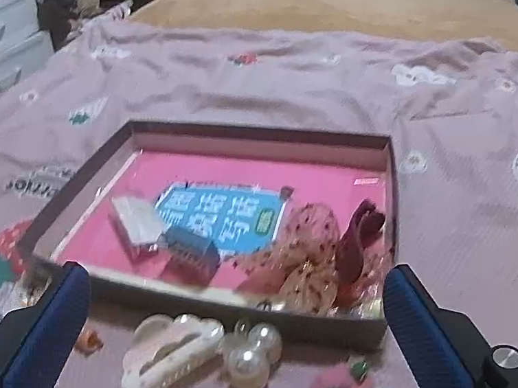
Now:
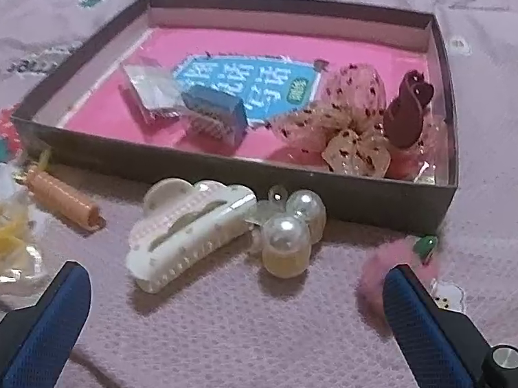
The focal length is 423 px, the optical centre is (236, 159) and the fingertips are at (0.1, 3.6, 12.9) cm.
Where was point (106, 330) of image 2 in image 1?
out of view
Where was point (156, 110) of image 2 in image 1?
[141, 245]
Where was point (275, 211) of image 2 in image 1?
[239, 342]
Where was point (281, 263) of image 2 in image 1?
[244, 384]
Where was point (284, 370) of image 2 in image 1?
out of view
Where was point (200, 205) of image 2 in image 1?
[179, 336]
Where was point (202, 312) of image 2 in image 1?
out of view
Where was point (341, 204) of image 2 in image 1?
[295, 332]
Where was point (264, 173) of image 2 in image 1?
[231, 310]
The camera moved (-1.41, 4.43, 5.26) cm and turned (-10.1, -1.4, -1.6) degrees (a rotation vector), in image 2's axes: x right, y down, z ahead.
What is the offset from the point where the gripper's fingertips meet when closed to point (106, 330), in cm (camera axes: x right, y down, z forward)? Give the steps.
Same point in image 1: out of view, so can't triangulate
Depth ≈ 19.5 cm
Right of the camera ≈ -6.6 cm
Down from the camera ≈ 8.7 cm
From the fingertips = (right, down, depth) - fingertips = (-6.6, 8.7, 19.5) - (0.1, 3.6, 12.9) = (-6.7, 5.1, 6.6) cm
Between the fingers? no
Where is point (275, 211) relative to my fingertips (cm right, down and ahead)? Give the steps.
Same point in image 1: (239, 342)
Lens distortion: too large to triangulate
Depth ≈ 21.5 cm
Right of the camera = (x - centre x) * depth / focal length = (275 - 236) * 21.5 / 423 = 2.0 cm
Down from the camera = (y - centre y) * depth / focal length = (211 - 159) * 21.5 / 423 = 2.6 cm
From the fingertips = (right, down, depth) - fingertips = (2.0, 2.6, 21.5) - (0.1, 3.6, 12.9) = (1.9, -1.0, 8.6) cm
Between the fingers? no
